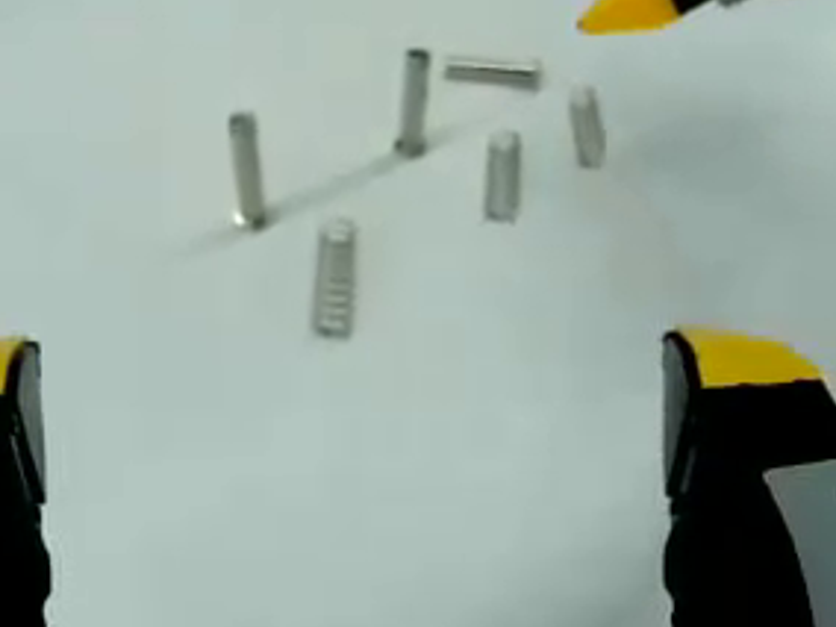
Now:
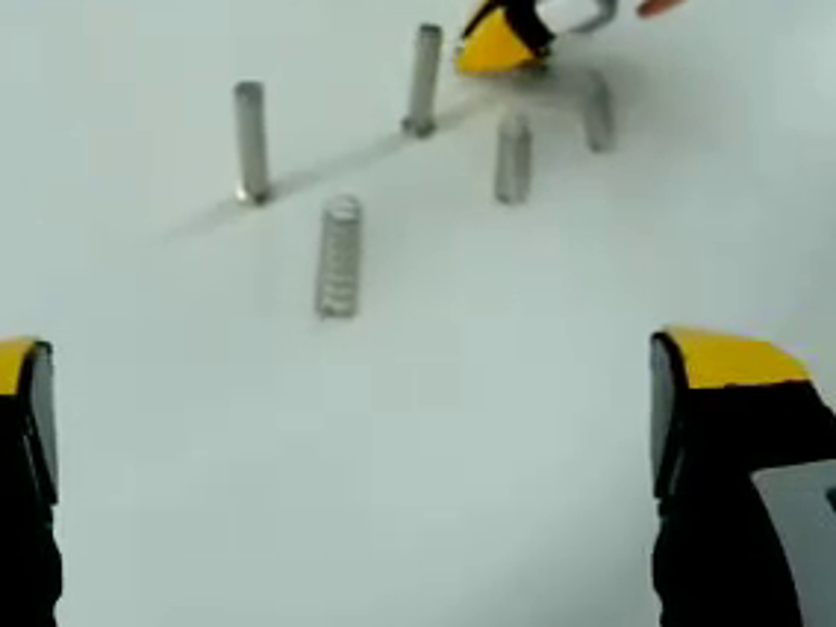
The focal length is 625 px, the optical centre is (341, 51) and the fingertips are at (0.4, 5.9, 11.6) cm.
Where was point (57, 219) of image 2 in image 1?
[60, 245]
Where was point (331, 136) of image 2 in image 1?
[324, 160]
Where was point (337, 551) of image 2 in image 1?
[337, 558]
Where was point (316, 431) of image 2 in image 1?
[316, 444]
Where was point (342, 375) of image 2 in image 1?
[341, 391]
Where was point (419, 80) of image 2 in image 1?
[409, 103]
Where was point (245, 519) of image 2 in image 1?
[249, 529]
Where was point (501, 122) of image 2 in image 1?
[492, 141]
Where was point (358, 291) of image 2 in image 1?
[354, 311]
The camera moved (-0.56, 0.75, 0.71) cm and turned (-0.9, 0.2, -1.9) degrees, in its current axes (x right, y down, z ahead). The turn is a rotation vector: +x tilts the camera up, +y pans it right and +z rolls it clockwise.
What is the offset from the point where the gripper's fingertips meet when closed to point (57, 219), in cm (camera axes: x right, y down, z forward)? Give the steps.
In image 1: (60, 245)
Lens distortion: too large to triangulate
Depth ≈ 24.8 cm
Right of the camera ≈ -12.5 cm
Down from the camera ≈ 7.4 cm
Offset = (right, down, depth) − fingertips = (-12.5, 7.4, 24.8) − (0.4, 5.9, 11.6) = (-12.9, 1.5, 13.2) cm
Between the fingers? no
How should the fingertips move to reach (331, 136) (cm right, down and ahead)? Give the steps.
In image 1: (324, 160)
Lens distortion: too large to triangulate
Depth ≈ 30.6 cm
Right of the camera = (x − centre x) × depth ÷ focal length = (331 − 341) × 30.6 ÷ 625 = -0.5 cm
Down from the camera = (y − centre y) × depth ÷ focal length = (136 − 51) × 30.6 ÷ 625 = 4.2 cm
Offset = (right, down, depth) − fingertips = (-0.5, 4.2, 30.6) − (0.4, 5.9, 11.6) = (-0.9, -1.7, 19.0) cm
Between the fingers? no
